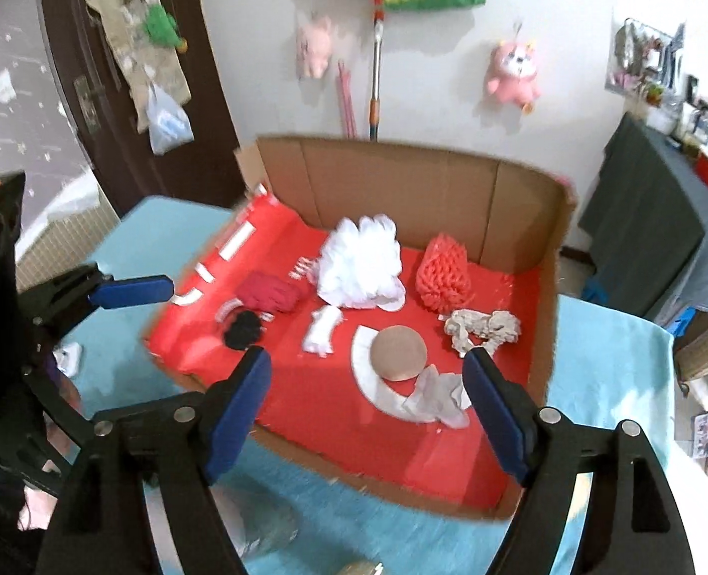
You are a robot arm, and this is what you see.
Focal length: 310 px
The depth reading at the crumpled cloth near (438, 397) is 10 inches.
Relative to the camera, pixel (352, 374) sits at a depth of 11 inches.
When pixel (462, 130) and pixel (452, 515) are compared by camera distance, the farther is pixel (462, 130).
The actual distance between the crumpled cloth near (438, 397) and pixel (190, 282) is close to 11 inches.
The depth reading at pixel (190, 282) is 12 inches.
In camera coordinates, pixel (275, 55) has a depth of 42 inches.
